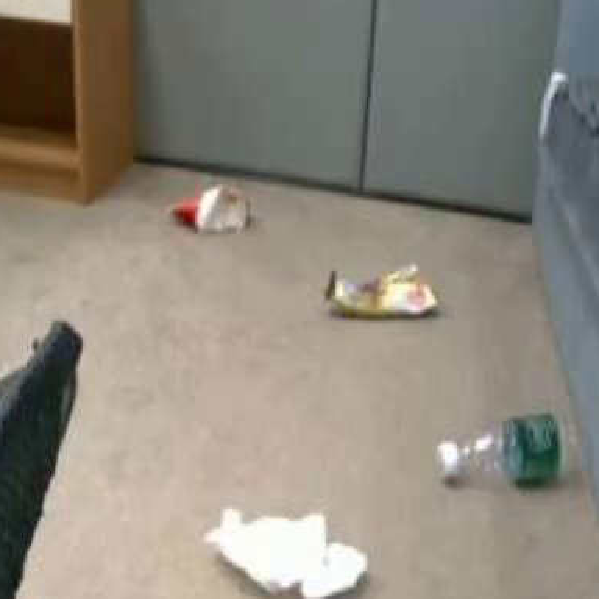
* **the white tissue at <287, 554> length (cm):** 15
* **the white tissue at <287, 554> width across (cm):** 8
* **viewer distance to the white tissue at <287, 554> (cm):** 75
* **depth to the green bottle at <507, 448> (cm):** 89
* **the snack wrapper at <381, 292> camera distance (cm):** 127
